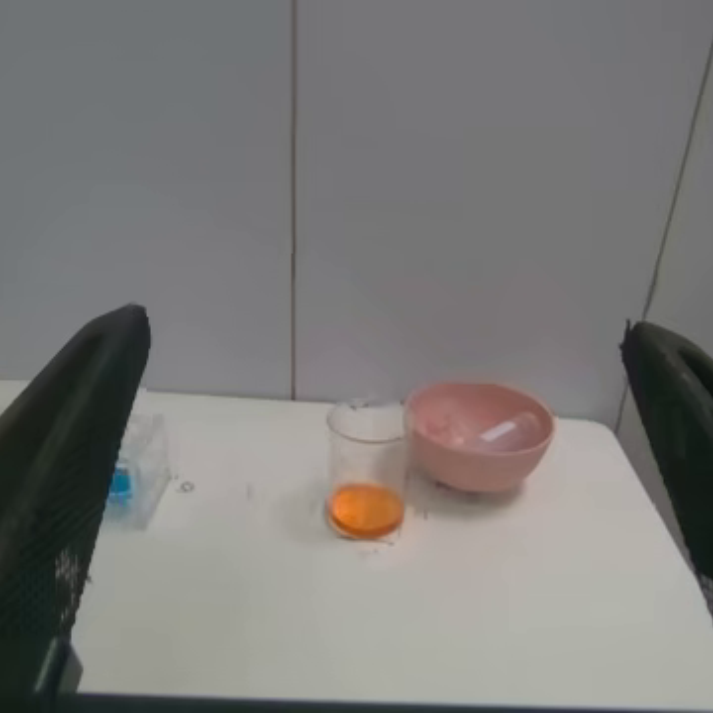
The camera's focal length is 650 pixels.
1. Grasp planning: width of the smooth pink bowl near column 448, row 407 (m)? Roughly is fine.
about 0.15 metres
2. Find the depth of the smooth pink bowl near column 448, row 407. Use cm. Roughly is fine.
about 71 centimetres
